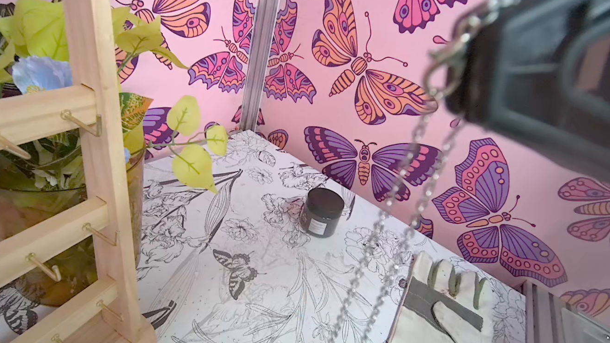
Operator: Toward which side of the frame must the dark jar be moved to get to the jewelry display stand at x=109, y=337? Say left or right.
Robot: left
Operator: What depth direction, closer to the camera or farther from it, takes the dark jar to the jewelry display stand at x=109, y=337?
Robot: closer
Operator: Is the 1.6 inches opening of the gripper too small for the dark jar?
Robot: yes
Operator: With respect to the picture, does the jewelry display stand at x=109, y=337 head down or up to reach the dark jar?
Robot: up
